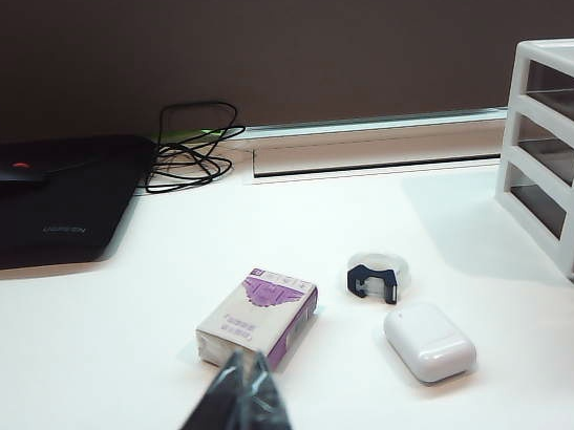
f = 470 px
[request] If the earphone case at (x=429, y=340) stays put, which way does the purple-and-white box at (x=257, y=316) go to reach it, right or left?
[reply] right
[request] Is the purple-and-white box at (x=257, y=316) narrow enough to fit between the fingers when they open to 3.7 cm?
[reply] no
